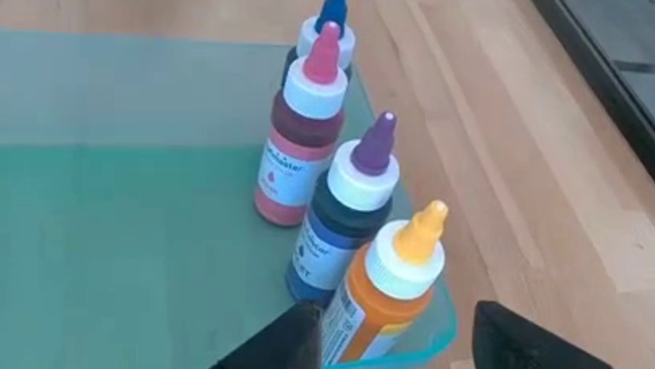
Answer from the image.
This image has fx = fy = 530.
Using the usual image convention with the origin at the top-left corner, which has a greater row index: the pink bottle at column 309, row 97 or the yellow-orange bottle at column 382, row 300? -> the yellow-orange bottle
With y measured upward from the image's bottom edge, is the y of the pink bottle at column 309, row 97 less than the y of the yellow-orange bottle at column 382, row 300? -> no
